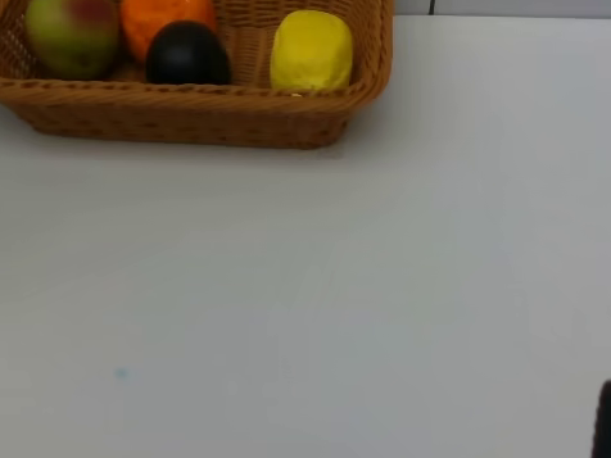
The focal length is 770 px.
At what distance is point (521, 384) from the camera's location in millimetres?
423

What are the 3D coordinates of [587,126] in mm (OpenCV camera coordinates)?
(199, -73, 565)

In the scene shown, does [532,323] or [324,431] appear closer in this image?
[324,431]

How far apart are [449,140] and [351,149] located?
0.231ft

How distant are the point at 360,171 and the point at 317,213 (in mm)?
50

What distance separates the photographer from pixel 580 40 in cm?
63.6

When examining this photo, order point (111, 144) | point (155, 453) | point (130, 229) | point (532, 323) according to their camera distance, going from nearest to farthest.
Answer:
point (155, 453) < point (532, 323) < point (130, 229) < point (111, 144)

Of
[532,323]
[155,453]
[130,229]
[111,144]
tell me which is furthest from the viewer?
[111,144]

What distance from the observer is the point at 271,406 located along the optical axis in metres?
0.415

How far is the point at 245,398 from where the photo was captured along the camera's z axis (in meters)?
0.418

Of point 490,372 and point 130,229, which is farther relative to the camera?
point 130,229

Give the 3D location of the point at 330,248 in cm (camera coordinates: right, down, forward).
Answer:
(1.6, 1.2, 49.0)

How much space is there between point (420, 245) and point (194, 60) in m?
0.192

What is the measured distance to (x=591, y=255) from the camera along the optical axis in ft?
1.586

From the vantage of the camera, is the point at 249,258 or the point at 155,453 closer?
the point at 155,453

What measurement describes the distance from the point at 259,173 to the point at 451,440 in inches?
8.91

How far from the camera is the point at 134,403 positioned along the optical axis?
1.365 feet

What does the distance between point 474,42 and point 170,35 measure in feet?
0.848

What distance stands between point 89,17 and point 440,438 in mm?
371

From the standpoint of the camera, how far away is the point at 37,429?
1.333 ft

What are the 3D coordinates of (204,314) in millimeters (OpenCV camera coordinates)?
(-60, 51, 456)

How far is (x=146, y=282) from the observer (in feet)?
1.550

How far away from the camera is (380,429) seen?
40.6cm
